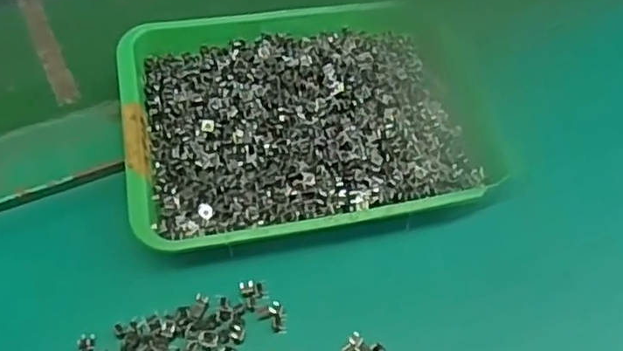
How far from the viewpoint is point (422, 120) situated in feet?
1.29

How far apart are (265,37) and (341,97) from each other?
0.230ft

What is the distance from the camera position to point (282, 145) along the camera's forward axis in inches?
14.76

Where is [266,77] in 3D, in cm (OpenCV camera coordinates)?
(-2.7, -6.0, 40.4)

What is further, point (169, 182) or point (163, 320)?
point (169, 182)

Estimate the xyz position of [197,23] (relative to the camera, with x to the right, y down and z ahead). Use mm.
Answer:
(-74, -99, 430)

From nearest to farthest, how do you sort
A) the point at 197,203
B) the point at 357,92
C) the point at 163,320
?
the point at 163,320, the point at 197,203, the point at 357,92

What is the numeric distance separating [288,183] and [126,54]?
136 millimetres

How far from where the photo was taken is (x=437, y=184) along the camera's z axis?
0.37m

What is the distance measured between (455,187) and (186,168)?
0.495ft

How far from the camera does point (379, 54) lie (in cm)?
42.4

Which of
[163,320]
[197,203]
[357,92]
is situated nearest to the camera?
[163,320]

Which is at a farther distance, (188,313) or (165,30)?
(165,30)

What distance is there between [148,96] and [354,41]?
0.445 feet

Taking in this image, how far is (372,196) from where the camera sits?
0.36m

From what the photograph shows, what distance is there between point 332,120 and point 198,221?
0.10 meters

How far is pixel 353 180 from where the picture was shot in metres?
0.36

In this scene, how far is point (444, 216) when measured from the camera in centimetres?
36.1

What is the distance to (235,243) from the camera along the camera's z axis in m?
0.34

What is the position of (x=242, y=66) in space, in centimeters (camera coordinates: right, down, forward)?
(-4.2, -6.7, 40.8)

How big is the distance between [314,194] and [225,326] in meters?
0.09

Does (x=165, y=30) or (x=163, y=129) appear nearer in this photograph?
(x=163, y=129)

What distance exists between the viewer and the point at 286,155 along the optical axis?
37.1 cm
